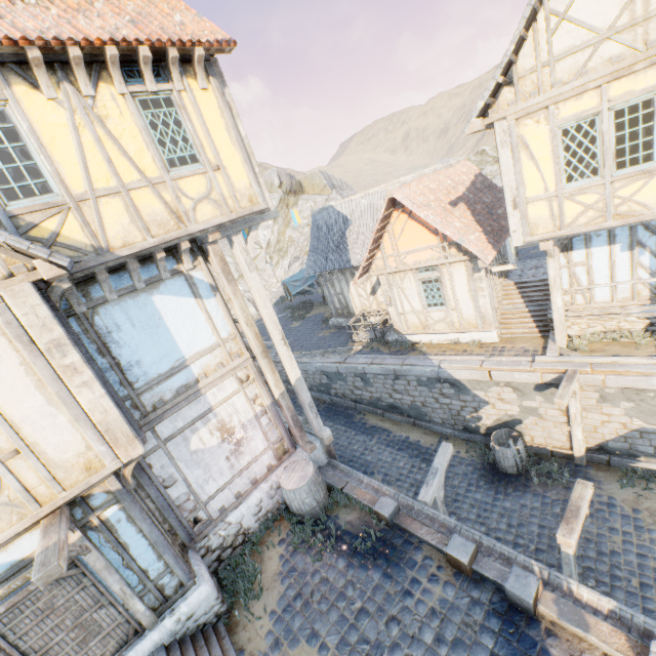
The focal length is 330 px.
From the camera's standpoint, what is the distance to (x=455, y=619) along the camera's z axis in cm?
530

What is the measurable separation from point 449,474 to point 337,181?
4773 centimetres

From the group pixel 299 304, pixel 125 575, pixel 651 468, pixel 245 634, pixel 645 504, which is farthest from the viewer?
pixel 299 304

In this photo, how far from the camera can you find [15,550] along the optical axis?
186 inches

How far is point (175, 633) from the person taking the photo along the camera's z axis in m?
5.92

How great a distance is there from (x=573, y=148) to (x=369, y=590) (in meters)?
10.0

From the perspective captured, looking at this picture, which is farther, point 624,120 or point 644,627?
point 624,120

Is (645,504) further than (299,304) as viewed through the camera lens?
No

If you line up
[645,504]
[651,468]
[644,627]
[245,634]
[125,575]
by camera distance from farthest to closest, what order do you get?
[651,468], [645,504], [245,634], [125,575], [644,627]

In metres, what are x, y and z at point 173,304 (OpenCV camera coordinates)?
(-3.17, -0.47, 6.75)

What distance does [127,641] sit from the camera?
5656 mm

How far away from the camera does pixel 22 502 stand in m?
4.57

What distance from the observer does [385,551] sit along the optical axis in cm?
664

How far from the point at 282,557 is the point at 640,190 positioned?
36.2 feet

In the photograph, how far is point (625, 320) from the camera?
9.87 metres

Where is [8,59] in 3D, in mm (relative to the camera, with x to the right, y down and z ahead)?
(-4468, -3751, 4590)

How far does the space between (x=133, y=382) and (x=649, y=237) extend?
42.8ft

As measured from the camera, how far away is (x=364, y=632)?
5.55 m

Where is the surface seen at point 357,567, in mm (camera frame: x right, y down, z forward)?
(584, 4786, 6559)

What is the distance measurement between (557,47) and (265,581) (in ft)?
41.0

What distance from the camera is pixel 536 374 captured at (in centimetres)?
990

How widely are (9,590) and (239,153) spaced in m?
8.21
